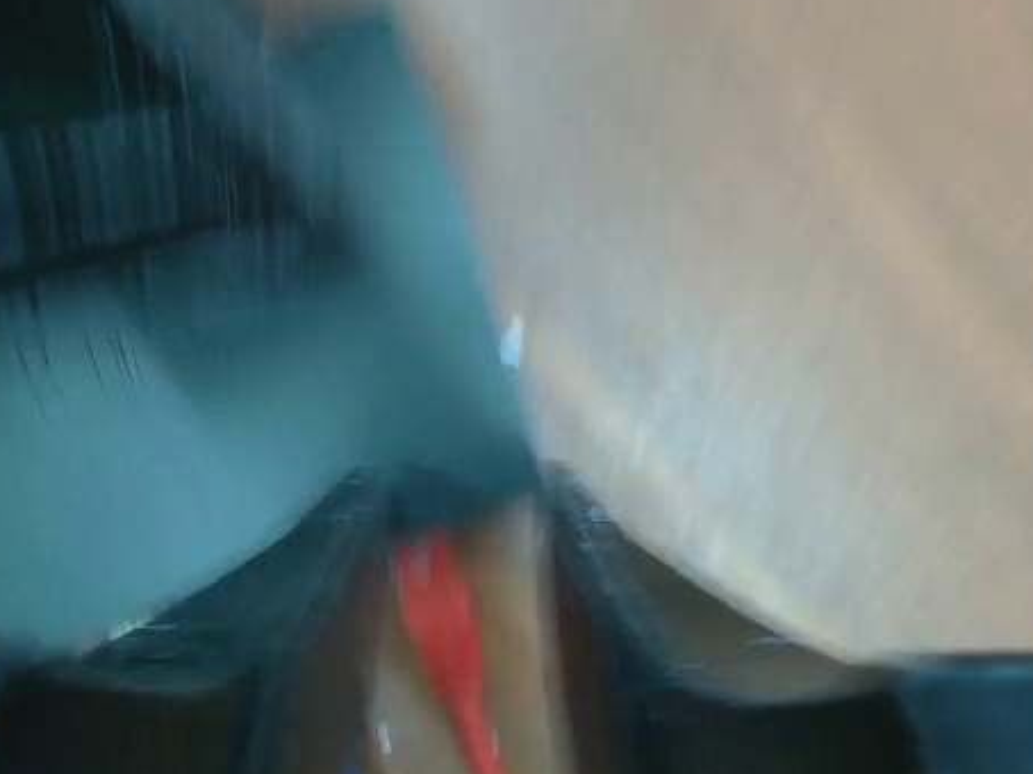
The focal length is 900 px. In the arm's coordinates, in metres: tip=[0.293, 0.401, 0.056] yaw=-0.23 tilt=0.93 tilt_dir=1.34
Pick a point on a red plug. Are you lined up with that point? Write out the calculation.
Red plug: pixel (447, 604)
Where the gripper would land if it went straight down: (456, 478)
Offset right in the image ≈ -0.001 m
Offset up in the image ≈ -0.026 m
Image right, in the arm's axes = (cos(yaw), sin(yaw)) = (cos(-0.23), sin(-0.23)) = (0.974, -0.228)
Image up, in the arm's axes = (-sin(yaw), cos(yaw)) = (0.228, 0.974)
Move = offset right · image right + offset up · image up = -0.001 · (0.974, -0.228) + (-0.026) · (0.228, 0.974) = (-0.007, -0.025) m
Goal = tip + move = (0.293, 0.401) + (-0.007, -0.025) = (0.286, 0.376) m
Length of the move = √((-0.007)² + (-0.025)²) = 0.026 m
Lined up (within 0.02 m)? 0.026 ≥ 0.02, so no
